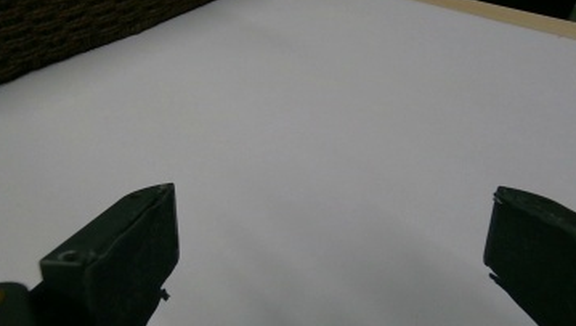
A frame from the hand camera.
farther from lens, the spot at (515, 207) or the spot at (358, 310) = spot at (358, 310)
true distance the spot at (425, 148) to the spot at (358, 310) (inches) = 4.9
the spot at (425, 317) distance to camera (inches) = 6.4
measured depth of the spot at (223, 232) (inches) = 8.0
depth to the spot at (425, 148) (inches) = 9.4
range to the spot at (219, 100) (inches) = 11.6
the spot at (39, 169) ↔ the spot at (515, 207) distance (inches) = 11.4
